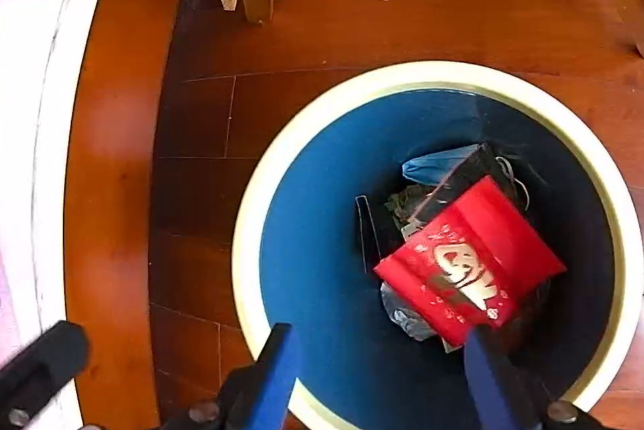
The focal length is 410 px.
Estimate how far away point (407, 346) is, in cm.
38.6
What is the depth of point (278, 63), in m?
0.503
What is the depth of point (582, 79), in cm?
40.7
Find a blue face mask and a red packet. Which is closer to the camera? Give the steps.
Blue face mask: pixel (430, 168), depth ≈ 38.6 cm
Red packet: pixel (467, 271), depth ≈ 29.3 cm
Comparison: 29.3 < 38.6
Answer: red packet
